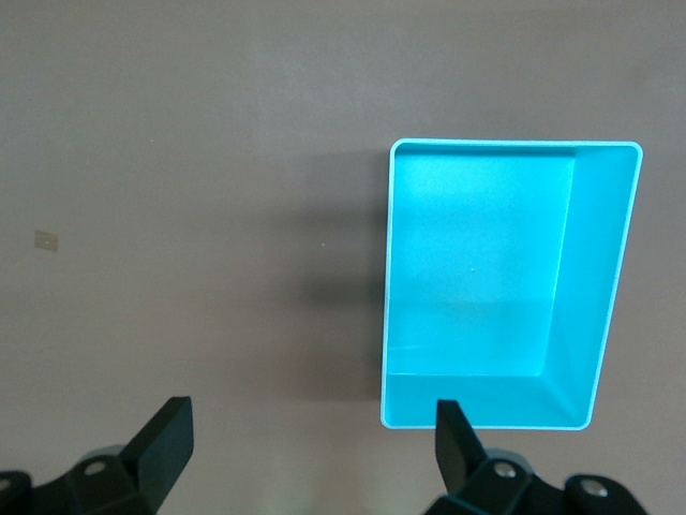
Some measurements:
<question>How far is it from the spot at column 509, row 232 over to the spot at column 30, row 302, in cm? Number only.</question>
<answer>62.9</answer>
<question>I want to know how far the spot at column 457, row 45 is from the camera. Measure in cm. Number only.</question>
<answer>46.0</answer>
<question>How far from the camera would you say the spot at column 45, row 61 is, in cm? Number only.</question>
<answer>46.6</answer>
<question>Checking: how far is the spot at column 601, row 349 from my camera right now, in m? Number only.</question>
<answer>0.445</answer>
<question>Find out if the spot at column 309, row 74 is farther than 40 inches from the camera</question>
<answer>no</answer>
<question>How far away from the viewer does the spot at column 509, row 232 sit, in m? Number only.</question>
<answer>0.515</answer>
